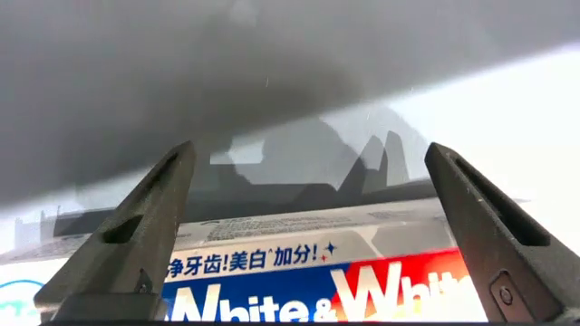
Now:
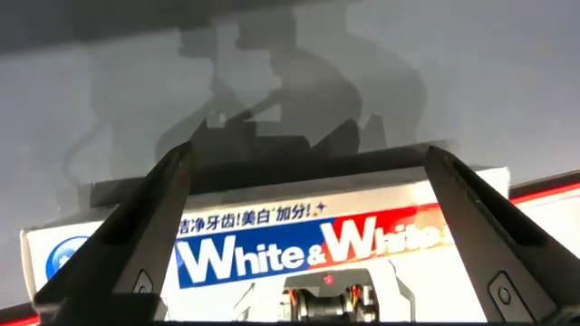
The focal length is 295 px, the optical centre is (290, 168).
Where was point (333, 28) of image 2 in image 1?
[301, 151]
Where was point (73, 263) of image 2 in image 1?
on the gripper
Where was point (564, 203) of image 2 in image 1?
out of view
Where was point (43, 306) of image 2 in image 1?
on the gripper
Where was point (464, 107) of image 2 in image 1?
hidden
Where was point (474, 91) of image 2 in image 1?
hidden
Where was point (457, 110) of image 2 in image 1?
hidden
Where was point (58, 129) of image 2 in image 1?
out of view
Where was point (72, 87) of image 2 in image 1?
out of view
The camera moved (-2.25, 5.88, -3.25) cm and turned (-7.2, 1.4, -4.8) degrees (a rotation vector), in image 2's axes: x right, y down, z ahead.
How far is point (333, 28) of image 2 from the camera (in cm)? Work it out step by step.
Same point in image 1: (301, 151)
Lens distortion: small
Corrected for the turn = (301, 151) rotated by (7.2, -1.4, 4.8) degrees = (297, 114)
Shift in y = 114 - 28 = 86 px
Pixels from centre = 114 - 168 = -54 px
Depth = (focal length · move down - pixels from centre · move ahead) / shift = (295 · 5.88 - (-54) · (-3.25)) / 86 = (1734.6 - 175.5) / 86 = 1559.1 / 86 = 18.1 cm
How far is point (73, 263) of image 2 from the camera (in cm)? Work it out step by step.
Same point in image 1: it moves with the camera, so can't triangulate
Depth ≈ 7.0 cm
